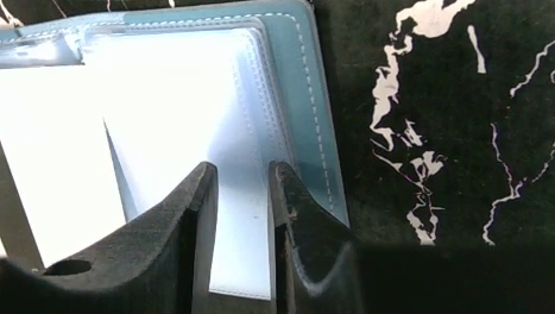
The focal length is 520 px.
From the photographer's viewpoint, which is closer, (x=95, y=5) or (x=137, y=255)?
(x=137, y=255)

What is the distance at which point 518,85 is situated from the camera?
11.3cm

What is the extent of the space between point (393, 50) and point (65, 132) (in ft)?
0.361

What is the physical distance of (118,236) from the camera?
0.091 meters

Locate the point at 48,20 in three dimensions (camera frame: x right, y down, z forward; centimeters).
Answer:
(-8.2, -4.8, 17.7)

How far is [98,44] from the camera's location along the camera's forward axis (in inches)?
5.91

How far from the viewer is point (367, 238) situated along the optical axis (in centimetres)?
15.9

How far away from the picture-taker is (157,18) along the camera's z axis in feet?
0.480

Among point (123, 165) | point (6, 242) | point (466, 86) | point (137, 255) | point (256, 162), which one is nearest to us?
point (137, 255)

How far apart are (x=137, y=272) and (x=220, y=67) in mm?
79

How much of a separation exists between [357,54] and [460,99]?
0.088 feet

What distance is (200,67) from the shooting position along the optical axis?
0.461 feet

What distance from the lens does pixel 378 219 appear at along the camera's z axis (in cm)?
15.3

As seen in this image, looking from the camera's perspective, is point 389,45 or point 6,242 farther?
point 6,242

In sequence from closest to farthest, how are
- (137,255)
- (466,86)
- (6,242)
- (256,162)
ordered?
(137,255)
(466,86)
(256,162)
(6,242)

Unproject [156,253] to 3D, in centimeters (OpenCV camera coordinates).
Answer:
(-1.9, 1.5, 8.2)

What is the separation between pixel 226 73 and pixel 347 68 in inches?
1.29

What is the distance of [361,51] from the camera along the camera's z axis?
127 millimetres

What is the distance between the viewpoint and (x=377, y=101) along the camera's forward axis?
5.20 inches

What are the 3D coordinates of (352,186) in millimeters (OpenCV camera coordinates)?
(22, 8, 151)

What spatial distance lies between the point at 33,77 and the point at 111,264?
0.109m

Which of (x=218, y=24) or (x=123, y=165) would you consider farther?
(x=123, y=165)

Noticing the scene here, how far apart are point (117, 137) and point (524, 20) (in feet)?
0.401
